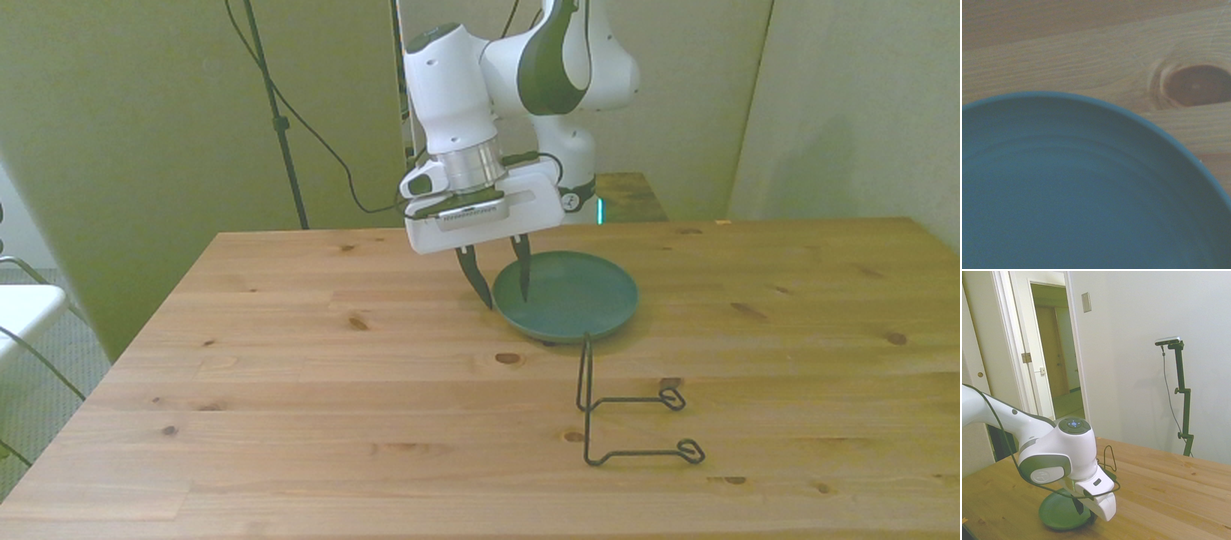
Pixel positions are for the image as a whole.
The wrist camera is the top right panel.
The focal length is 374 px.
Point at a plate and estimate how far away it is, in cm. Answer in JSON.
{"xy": [1069, 217], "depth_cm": 16.3}
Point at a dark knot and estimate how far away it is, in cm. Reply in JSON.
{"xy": [1198, 85], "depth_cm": 16.6}
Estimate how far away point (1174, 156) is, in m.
0.149
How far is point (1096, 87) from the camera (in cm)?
17.7
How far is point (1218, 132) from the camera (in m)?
0.159
